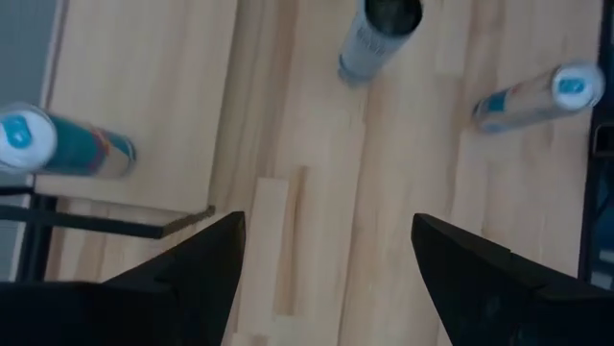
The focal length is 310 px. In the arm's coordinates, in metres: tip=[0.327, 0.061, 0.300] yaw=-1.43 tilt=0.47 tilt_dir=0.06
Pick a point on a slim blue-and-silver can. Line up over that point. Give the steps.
Slim blue-and-silver can: at (389, 18)
Where the gripper would land: (309, 218)
Error right in the picture: about 0.068 m
Error up in the picture: about 0.180 m
Picture right, in the arm's axes = (cos(yaw), sin(yaw)) = (cos(-1.43), sin(-1.43)) = (0.140, -0.990)
Picture up, in the arm's axes = (-sin(yaw), cos(yaw)) = (0.990, 0.140)
Move = error right * picture right + error up * picture up = 0.068 * (0.140, -0.990) + 0.180 * (0.990, 0.140) = (0.188, -0.042) m
Goal = tip + move = (0.327, 0.061) + (0.188, -0.042) = (0.515, 0.019) m
Length of the move = sqrt(0.188^2 + (-0.042)^2) = 0.193 m
Lined up already (within 0.02 m)? 0.193 >= 0.02, so no
